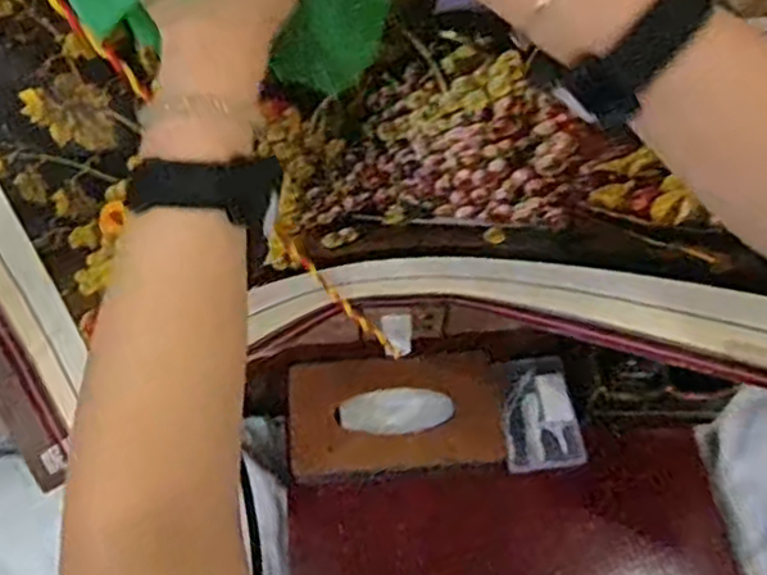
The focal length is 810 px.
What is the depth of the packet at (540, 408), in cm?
97.5
